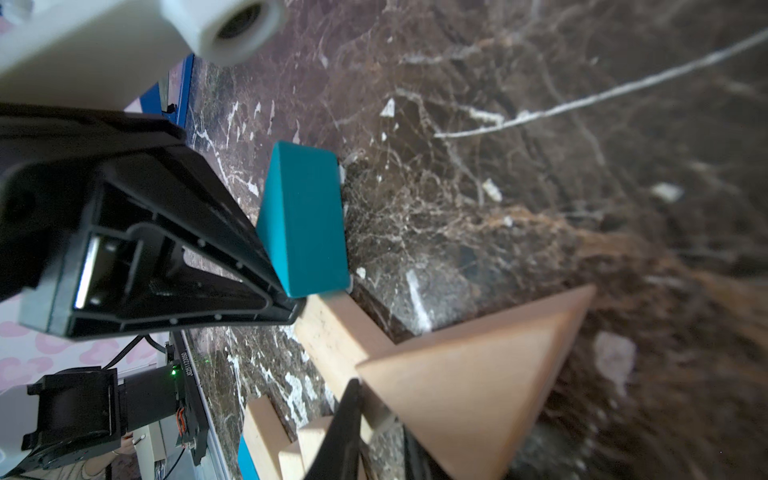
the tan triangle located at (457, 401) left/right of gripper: Right
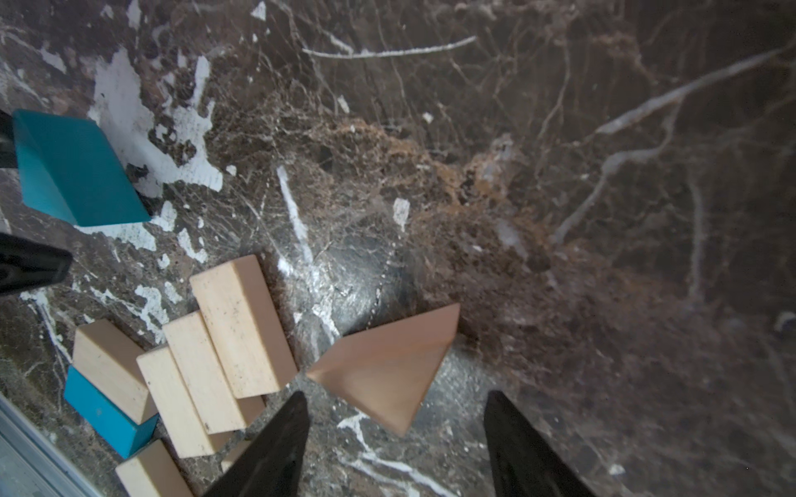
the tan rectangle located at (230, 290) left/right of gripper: Left
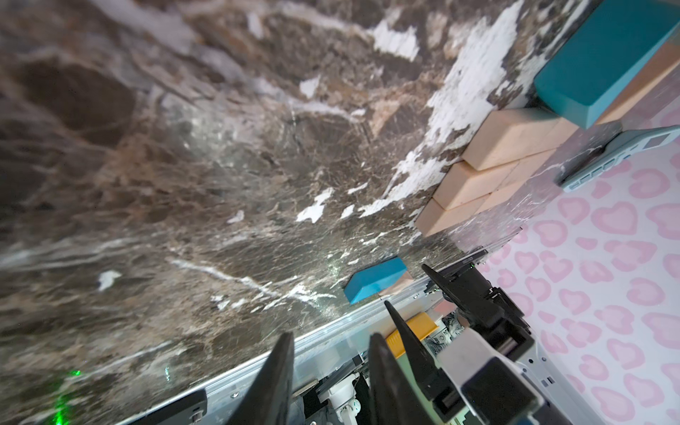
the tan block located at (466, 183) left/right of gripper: Right
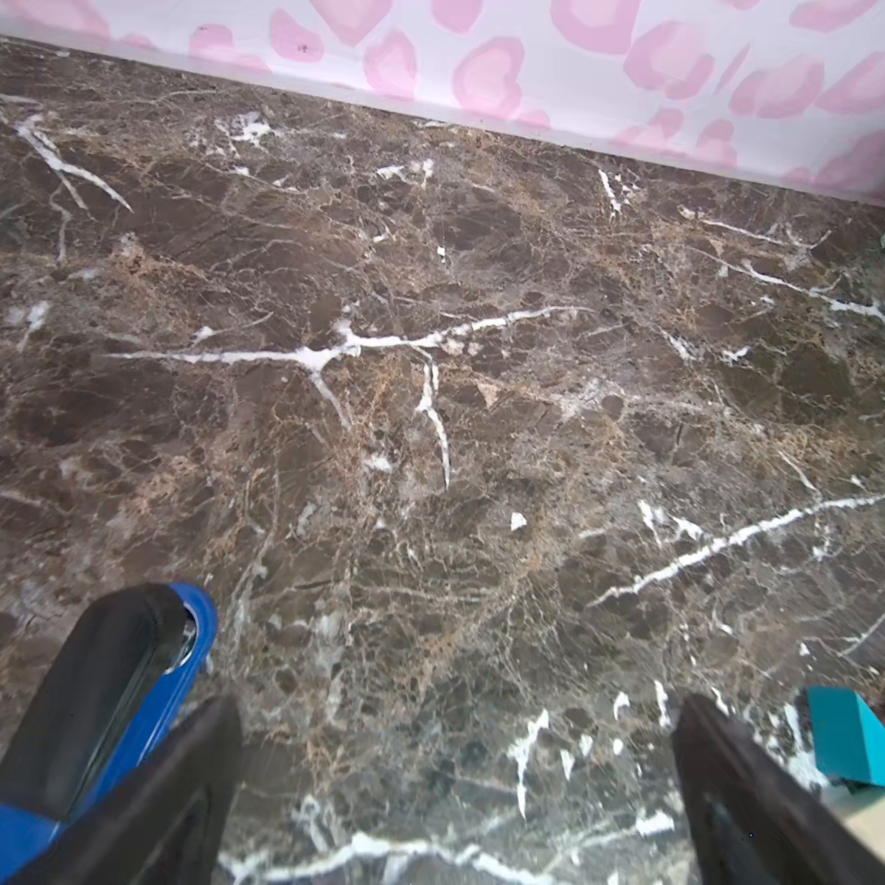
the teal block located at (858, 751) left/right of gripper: Right
